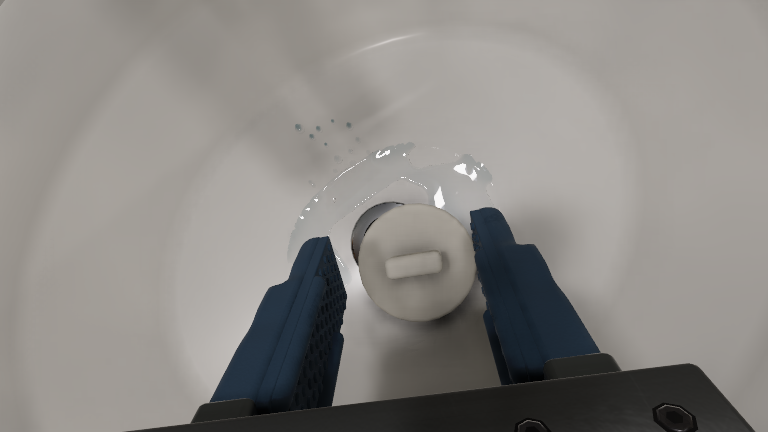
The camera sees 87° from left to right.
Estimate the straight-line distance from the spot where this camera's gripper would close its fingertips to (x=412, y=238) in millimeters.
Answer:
54

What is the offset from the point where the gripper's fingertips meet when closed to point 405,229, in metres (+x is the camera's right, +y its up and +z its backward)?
(0.003, 0.008, -0.054)

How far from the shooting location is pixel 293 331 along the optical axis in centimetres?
10.3

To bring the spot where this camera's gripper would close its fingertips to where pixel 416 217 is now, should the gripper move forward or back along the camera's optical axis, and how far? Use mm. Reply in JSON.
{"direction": "forward", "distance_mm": 53}

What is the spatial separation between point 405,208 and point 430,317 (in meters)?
0.056

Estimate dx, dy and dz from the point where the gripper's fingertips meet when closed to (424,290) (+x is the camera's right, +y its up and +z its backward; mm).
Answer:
(12, -22, -51)

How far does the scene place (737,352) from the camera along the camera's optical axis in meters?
0.129

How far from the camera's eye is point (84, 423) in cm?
16.9

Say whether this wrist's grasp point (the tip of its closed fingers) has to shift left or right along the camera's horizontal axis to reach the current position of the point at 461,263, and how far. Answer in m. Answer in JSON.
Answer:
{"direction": "right", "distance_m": 0.030}

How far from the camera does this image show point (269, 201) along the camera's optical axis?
0.218 metres

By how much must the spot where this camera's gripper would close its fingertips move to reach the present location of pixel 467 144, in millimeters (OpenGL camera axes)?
(36, 52, -60)

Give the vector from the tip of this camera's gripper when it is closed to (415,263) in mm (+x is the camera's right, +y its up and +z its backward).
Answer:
(6, -6, -29)

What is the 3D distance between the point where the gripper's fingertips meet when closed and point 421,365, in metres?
0.079

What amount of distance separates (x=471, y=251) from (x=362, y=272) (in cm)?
5.6

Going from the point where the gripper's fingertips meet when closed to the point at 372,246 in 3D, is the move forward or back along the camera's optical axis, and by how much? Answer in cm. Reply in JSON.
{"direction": "forward", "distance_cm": 5.6}

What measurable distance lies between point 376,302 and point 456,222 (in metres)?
0.057

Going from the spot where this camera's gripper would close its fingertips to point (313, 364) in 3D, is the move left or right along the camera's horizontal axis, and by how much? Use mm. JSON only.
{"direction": "left", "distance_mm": 27}

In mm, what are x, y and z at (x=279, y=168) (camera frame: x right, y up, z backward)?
(-55, 25, -215)

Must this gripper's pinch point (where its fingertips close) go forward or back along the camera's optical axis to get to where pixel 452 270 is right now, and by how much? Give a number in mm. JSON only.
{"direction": "forward", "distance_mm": 50}

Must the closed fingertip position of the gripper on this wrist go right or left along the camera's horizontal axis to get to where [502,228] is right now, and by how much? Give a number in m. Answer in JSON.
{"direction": "right", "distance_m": 0.029}
